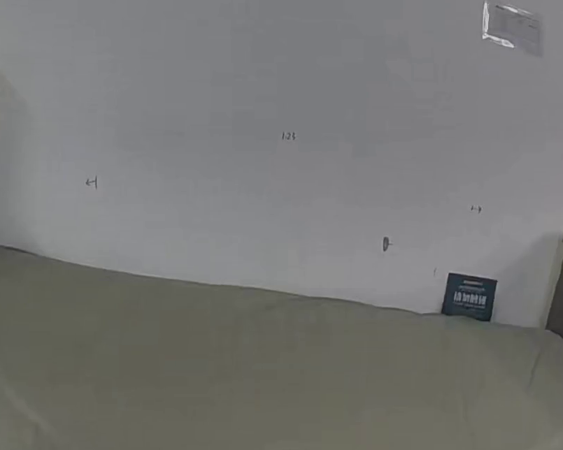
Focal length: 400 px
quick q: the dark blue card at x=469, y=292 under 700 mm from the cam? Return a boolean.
false

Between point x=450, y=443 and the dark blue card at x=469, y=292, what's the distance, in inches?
The distance is about 31.4 in.

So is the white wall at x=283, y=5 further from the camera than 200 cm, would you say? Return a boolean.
false

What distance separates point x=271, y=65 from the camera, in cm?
Looks like 116.3 cm.

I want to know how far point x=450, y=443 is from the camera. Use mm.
Point x=450, y=443 sits about 464 mm away.

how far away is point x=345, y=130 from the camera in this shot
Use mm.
Estimated at 1161 mm.

